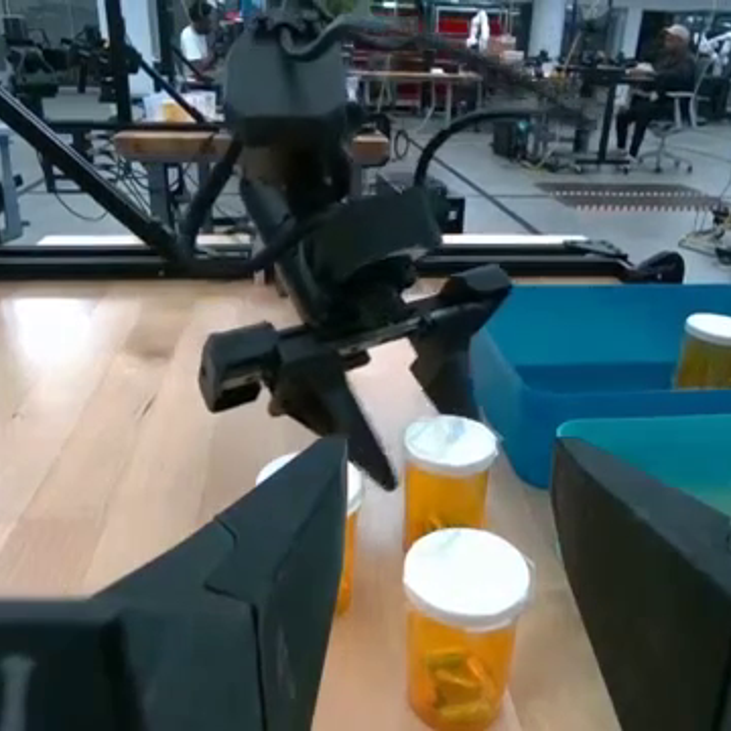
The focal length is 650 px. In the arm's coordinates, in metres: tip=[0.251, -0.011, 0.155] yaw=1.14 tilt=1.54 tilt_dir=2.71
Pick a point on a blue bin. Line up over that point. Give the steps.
Blue bin: pixel (577, 344)
Going straight down, the gripper lands: below the image
Gap right in the image: about 0.146 m
Gap up in the image: about 0.395 m
Image right, in the arm's axes = (cos(yaw), sin(yaw)) = (cos(1.14), sin(1.14)) = (0.418, 0.909)
Image up, in the arm's axes = (-sin(yaw), cos(yaw)) = (-0.909, 0.418)
Move = gap right * image right + gap up * image up = 0.146 * (0.418, 0.909) + 0.395 * (-0.909, 0.418) = (-0.298, 0.298) m
Goal = tip + move = (0.251, -0.011) + (-0.298, 0.298) = (-0.047, 0.287) m
Length of the move = sqrt((-0.298)^2 + 0.298^2) = 0.421 m
Lined up to begin with (within 0.02 m)? 0.421 >= 0.02, so no
